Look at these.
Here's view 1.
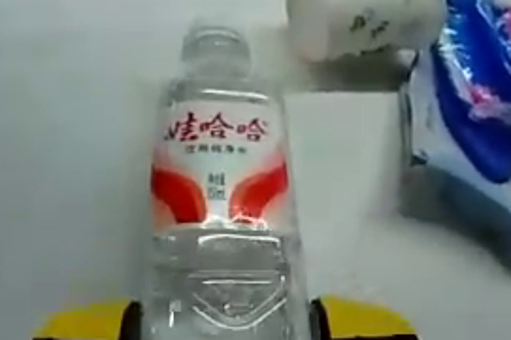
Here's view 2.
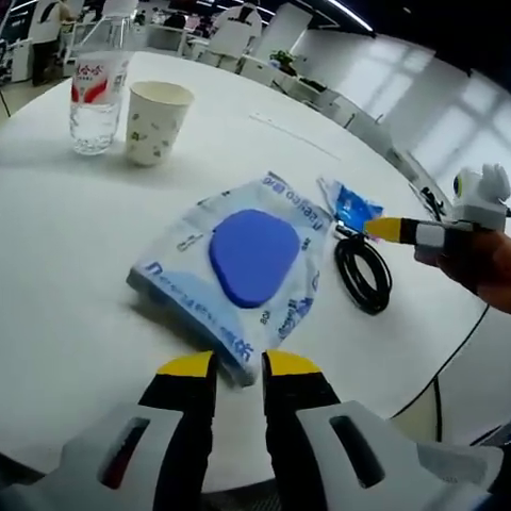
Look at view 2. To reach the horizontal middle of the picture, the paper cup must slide right.
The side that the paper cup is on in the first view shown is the right.
